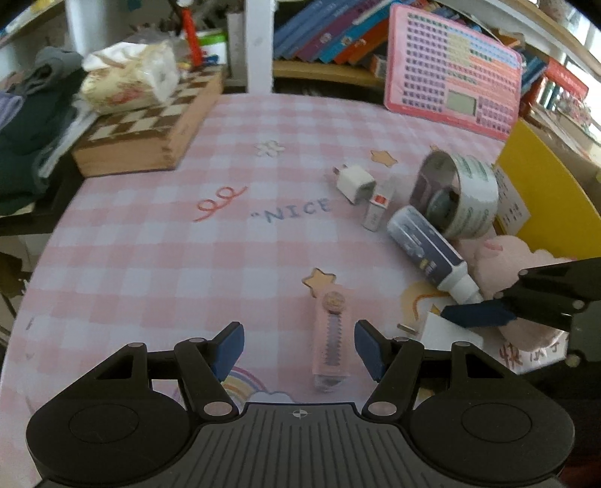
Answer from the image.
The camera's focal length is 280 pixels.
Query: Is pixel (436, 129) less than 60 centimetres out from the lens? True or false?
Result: true
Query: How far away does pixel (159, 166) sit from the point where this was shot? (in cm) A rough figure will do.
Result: 28
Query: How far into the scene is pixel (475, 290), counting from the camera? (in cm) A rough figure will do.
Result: 19
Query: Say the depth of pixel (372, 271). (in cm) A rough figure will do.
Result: 23
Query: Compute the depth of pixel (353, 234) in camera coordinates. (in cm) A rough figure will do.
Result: 25
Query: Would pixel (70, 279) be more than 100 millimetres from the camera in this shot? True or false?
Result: true
